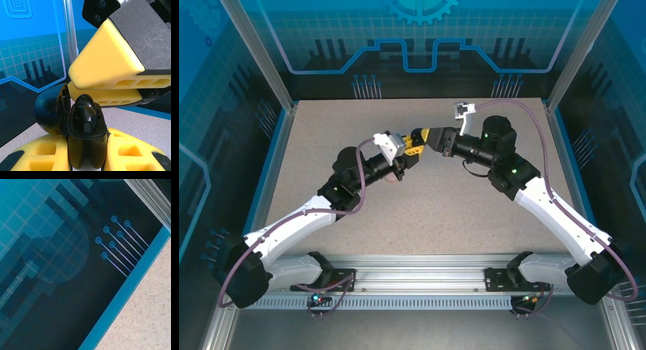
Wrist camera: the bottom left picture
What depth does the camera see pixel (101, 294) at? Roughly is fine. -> 83 centimetres.
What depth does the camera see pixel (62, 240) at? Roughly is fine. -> 77 centimetres.
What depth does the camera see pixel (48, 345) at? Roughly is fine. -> 77 centimetres.
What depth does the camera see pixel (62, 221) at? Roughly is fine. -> 77 centimetres.
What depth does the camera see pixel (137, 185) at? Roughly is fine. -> 85 centimetres.
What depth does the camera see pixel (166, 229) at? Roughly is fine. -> 89 centimetres.
